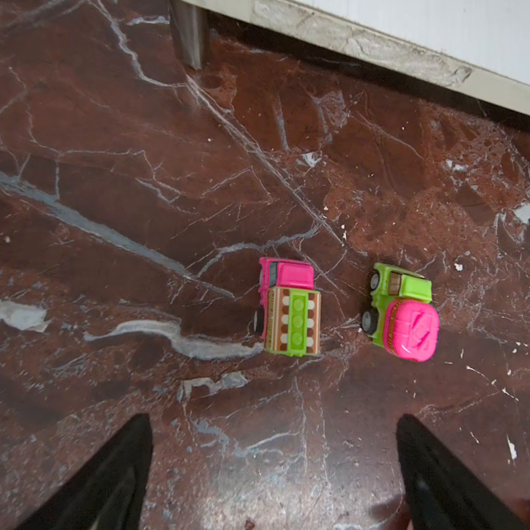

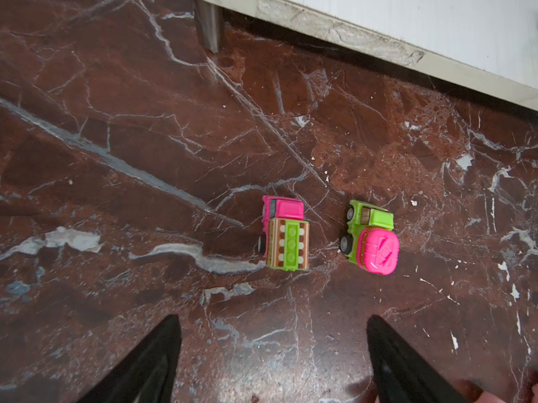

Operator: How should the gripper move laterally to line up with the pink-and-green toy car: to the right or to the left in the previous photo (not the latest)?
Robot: right
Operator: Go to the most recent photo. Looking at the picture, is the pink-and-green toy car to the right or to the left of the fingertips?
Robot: right
